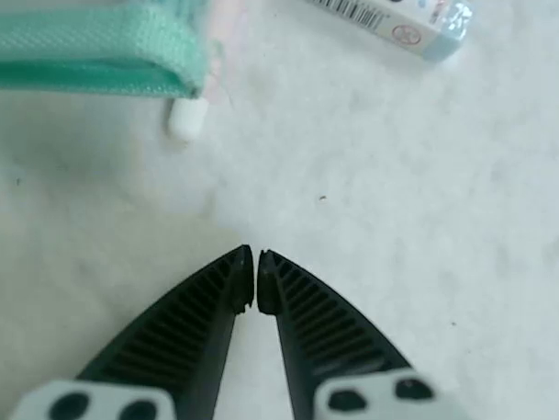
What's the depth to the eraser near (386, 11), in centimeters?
roughly 17.4 centimeters
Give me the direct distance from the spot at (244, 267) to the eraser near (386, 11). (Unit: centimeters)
roughly 12.4 centimeters
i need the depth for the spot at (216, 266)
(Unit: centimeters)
roughly 12.8 centimeters
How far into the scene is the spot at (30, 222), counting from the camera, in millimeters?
roughly 158 millimeters
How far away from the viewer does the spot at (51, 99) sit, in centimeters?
roughly 16.6 centimeters
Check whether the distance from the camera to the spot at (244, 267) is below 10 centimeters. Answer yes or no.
no
